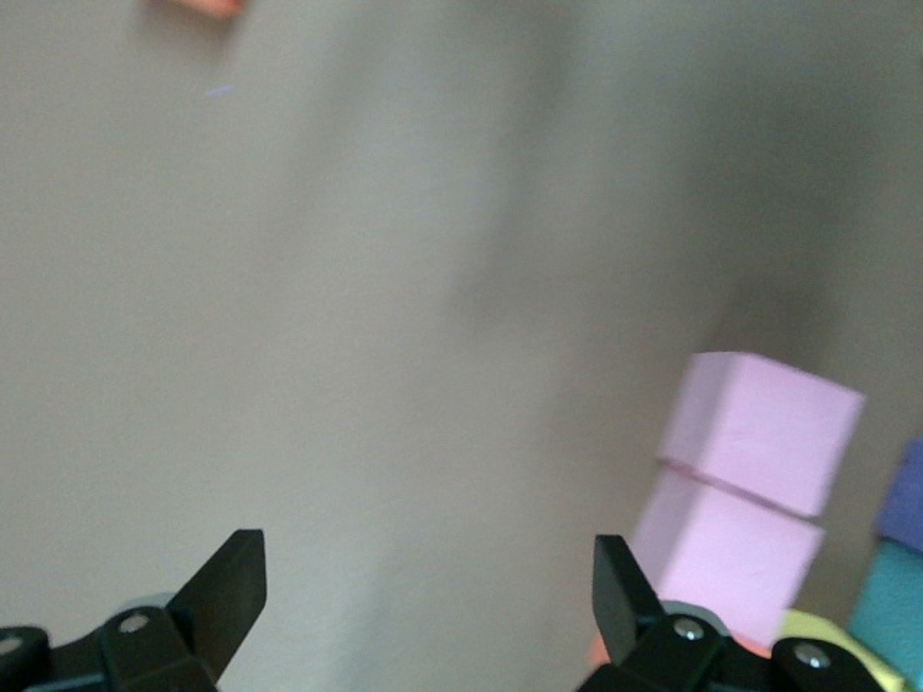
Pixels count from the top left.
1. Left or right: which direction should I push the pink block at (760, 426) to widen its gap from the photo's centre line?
Right
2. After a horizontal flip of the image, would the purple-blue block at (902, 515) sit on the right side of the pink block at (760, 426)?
No
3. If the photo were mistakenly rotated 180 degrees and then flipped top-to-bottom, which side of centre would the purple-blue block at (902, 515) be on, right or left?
Left
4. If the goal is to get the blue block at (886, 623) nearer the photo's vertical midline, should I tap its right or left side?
Right
